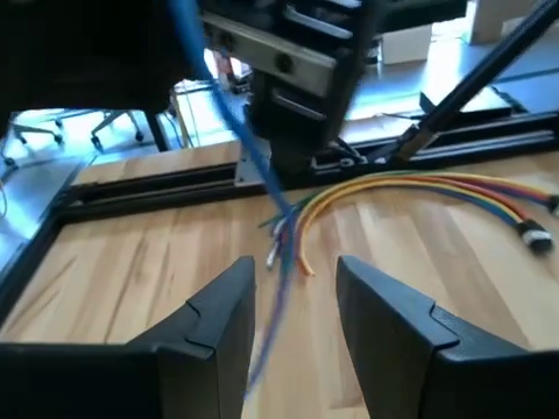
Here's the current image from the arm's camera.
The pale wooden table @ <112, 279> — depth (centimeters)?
Roughly 46.2cm

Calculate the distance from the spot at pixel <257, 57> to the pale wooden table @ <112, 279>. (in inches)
Roughly 16.6in

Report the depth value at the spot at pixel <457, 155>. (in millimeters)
Roughly 560mm

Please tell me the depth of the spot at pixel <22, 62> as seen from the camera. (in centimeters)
Roughly 10.1cm

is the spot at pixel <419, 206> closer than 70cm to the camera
Yep

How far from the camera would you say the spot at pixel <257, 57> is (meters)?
Roughly 0.122m

